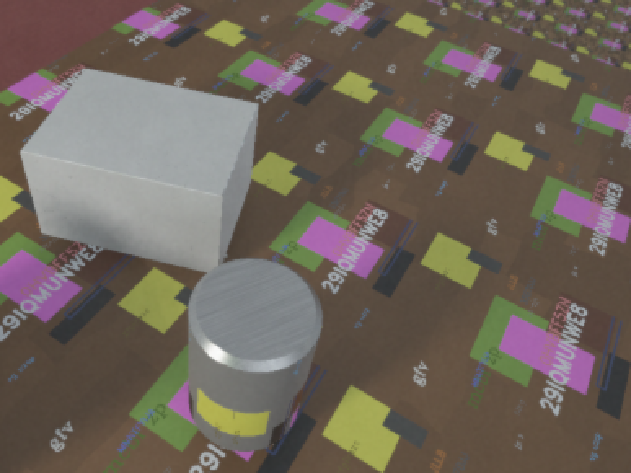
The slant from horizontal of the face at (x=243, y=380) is 90 deg.
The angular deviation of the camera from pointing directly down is 42 deg.
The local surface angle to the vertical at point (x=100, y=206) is 0 deg.
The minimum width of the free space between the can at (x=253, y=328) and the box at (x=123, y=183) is 6.7 cm.
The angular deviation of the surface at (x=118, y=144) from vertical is 90 deg.
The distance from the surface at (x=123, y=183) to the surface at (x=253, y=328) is 16.3 cm.
